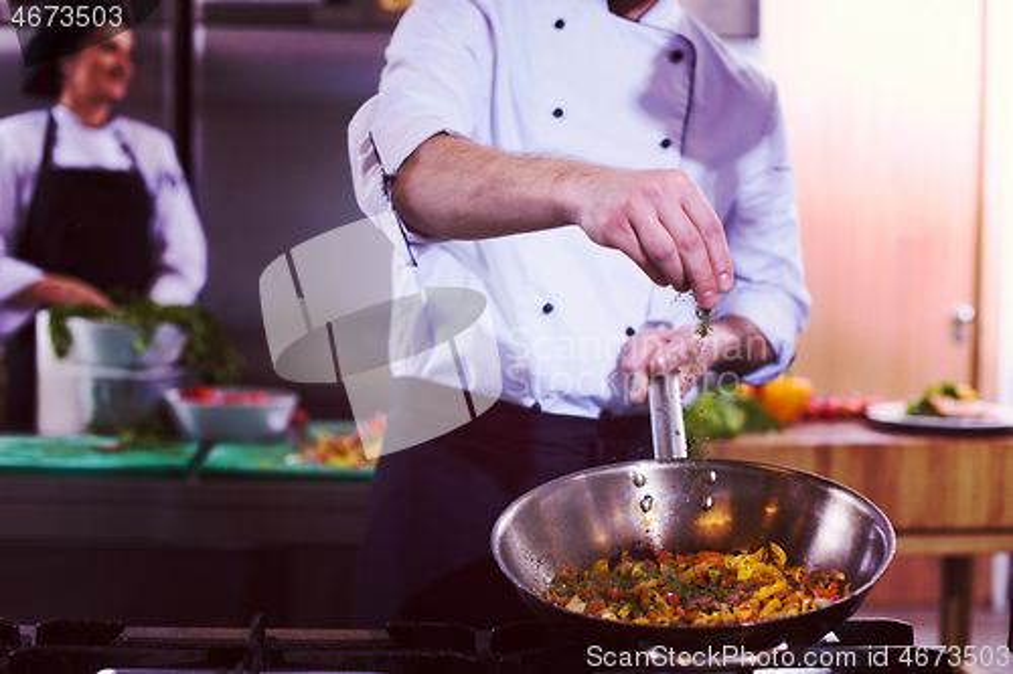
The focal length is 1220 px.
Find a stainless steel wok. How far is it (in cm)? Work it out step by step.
Pixel: (691, 529)
Edge pixels: (493, 537), (894, 541)
Span in pixels = sqrt((894 - 493)^2 + (541 - 537)^2) = 401 px
Physical span: about 34.9 cm
Distance = focal length * physical span / span in pixels = 1220 * 34.9 / 401 = 106.2 cm
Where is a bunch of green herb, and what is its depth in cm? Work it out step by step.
Pixel: (148, 320)
Edge pixels: (49, 310), (242, 359)
Span in pixels = sqrt((242 - 49)^2 + (359 - 310)^2) = 199 px
Physical span: about 30.3 cm
Distance = focal length * physical span / span in pixels = 1220 * 30.3 / 199 = 185.8 cm
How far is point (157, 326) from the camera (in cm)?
177.9
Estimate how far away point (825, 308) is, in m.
2.481
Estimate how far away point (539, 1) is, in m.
1.280
